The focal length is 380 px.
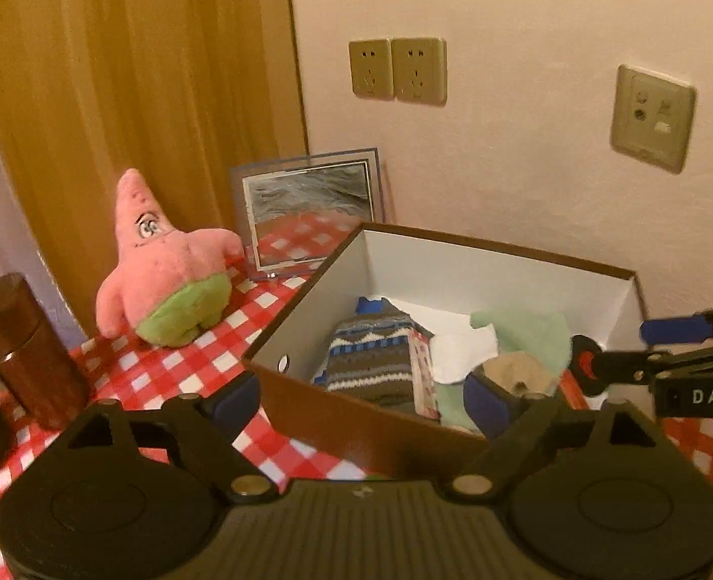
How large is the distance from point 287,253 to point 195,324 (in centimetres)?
17.9

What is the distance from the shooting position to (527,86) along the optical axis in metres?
0.340

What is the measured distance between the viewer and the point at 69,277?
17.86 inches

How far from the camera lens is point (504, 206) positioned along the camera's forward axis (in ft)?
1.456

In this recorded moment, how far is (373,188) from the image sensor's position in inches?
21.47

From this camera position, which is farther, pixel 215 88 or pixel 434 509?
pixel 215 88

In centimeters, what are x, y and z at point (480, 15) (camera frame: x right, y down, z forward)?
(13.9, -30.9, 32.8)

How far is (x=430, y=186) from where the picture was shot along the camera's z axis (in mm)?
521

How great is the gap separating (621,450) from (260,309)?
20.10 inches

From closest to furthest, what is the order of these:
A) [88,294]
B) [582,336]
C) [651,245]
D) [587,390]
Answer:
1. [651,245]
2. [587,390]
3. [582,336]
4. [88,294]

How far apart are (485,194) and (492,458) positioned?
443 millimetres

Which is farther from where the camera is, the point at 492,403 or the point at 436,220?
the point at 436,220

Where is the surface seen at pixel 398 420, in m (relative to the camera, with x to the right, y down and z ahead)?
(0.028, 0.089, 0.246)

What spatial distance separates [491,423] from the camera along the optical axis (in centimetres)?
10.8

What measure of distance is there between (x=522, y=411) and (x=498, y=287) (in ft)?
1.198

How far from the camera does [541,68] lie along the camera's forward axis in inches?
12.40

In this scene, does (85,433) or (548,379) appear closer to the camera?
(85,433)

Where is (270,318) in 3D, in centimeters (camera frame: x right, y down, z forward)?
(-12.0, 3.9, 51.9)

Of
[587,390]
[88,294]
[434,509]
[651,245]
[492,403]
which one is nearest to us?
[434,509]

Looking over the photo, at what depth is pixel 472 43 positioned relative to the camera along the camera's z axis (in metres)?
0.356

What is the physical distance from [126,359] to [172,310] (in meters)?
0.127

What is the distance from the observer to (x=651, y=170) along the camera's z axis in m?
0.279

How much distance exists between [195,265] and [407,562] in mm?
473
